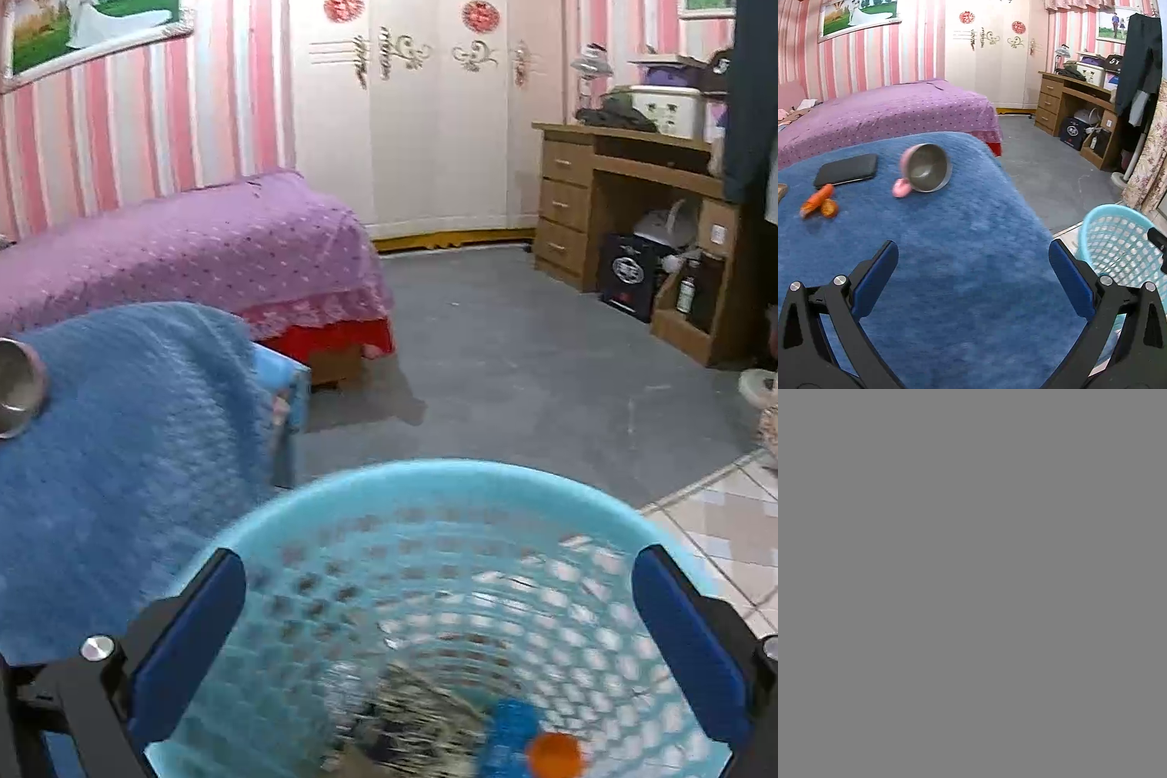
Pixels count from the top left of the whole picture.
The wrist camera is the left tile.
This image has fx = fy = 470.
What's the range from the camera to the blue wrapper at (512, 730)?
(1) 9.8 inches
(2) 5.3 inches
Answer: 1
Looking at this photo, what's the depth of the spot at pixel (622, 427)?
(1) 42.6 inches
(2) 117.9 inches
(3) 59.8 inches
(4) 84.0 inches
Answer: 1
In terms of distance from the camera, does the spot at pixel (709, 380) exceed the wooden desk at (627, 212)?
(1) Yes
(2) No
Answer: 2
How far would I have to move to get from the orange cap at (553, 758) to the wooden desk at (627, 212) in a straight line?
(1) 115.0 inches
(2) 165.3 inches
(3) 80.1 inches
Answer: 3
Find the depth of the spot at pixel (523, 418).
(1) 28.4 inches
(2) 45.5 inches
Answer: 2
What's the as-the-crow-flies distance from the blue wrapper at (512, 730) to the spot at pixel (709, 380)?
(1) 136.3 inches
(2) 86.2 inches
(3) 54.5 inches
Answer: 3
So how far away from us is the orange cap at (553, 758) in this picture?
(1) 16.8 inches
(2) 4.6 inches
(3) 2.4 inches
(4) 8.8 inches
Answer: 4
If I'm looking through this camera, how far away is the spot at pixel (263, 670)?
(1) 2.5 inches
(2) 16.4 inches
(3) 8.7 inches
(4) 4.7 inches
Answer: 3
